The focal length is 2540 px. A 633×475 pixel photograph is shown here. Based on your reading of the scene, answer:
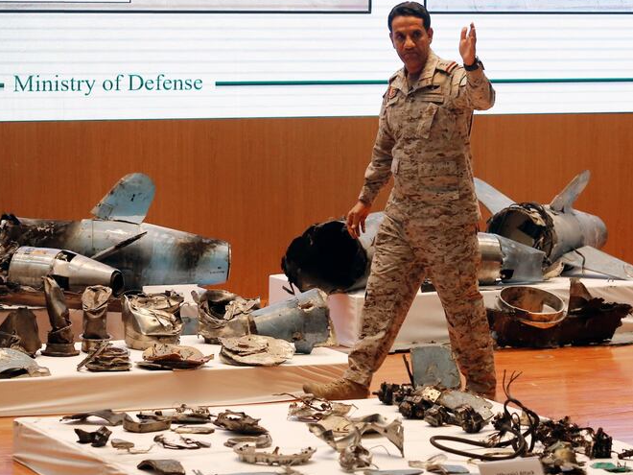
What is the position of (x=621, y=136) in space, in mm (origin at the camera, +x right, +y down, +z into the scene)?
(2354, -778, 19619)

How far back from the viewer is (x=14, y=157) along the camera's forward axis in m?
16.9

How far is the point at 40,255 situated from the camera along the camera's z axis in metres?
13.9

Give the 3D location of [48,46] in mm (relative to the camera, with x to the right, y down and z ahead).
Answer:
(-1764, -1256, 16703)

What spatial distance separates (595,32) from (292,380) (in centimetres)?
776

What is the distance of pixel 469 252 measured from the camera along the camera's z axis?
11060 mm

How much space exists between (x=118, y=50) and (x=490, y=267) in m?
3.17

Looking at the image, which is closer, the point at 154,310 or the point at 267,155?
the point at 154,310

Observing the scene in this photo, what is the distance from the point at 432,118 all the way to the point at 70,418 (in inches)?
85.8

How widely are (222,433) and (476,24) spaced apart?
365 inches

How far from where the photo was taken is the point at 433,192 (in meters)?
11.0

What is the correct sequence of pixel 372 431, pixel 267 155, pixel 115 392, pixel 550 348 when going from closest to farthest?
pixel 372 431 → pixel 115 392 → pixel 550 348 → pixel 267 155

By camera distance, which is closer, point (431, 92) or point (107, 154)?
point (431, 92)

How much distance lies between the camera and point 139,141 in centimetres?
1729

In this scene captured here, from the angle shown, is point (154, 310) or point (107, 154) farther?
point (107, 154)

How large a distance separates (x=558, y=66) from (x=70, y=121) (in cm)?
405

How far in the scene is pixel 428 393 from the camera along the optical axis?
10401 millimetres

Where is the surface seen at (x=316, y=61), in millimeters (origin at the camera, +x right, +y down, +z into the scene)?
(3, -1228, 17763)

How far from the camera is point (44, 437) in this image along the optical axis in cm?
959

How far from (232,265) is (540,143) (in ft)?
9.23

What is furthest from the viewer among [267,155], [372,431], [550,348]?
[267,155]

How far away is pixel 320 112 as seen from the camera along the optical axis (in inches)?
706

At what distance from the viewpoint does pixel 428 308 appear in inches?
592
